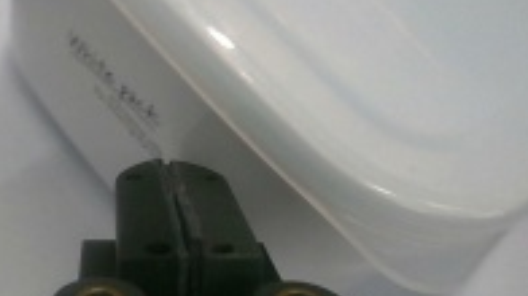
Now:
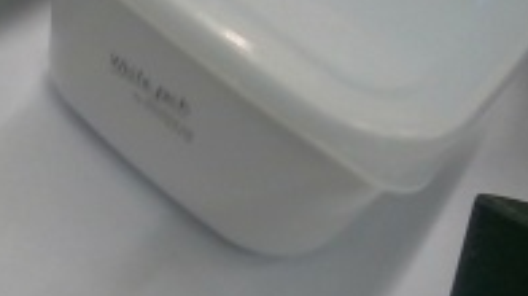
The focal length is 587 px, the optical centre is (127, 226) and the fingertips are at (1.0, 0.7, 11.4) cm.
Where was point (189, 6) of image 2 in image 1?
out of view
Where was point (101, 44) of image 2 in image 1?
[61, 19]
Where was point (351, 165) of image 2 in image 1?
[348, 234]
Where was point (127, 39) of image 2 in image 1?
[90, 18]
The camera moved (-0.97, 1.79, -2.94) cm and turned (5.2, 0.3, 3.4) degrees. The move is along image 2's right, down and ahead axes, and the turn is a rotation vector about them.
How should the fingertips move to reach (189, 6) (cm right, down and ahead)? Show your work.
Match in image 1: out of view, so can't triangulate
Depth ≈ 12.3 cm
Right of the camera = (x - centre x) * depth / focal length = (189 - 127) * 12.3 / 587 = 1.3 cm
Down from the camera = (y - centre y) * depth / focal length = (6 - 226) * 12.3 / 587 = -4.6 cm
Offset = (right, down, depth) - fingertips = (1.3, -4.6, 12.3) - (1.0, 0.7, 11.4) = (0.3, -5.3, 0.9) cm
Between the fingers? no
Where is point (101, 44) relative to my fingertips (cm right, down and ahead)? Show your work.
Match in image 1: (61, 19)
Lens distortion: small
Without the rotation = (61, 19) rotated by (-5.2, -0.3, -3.4) degrees = (49, 81)
Shift in x = 49 - 101 = -52 px
Pixels from centre = 49 - 127 = -78 px
Depth = (focal length * move right - pixels from centre * move ahead) / shift = (587 * (-0.97) - (-78) * (-2.94)) / (-52) = (-569.39 - 229.32) / (-52) = -798.71 / (-52) = 15.4 cm
Right of the camera = (x - centre x) * depth / focal length = (101 - 127) * 15.4 / 587 = -0.7 cm
Down from the camera = (y - centre y) * depth / focal length = (44 - 226) * 15.4 / 587 = -4.8 cm
Offset = (right, down, depth) - fingertips = (-0.7, -4.8, 15.4) - (1.0, 0.7, 11.4) = (-1.7, -5.5, 4.0) cm
Between the fingers? no
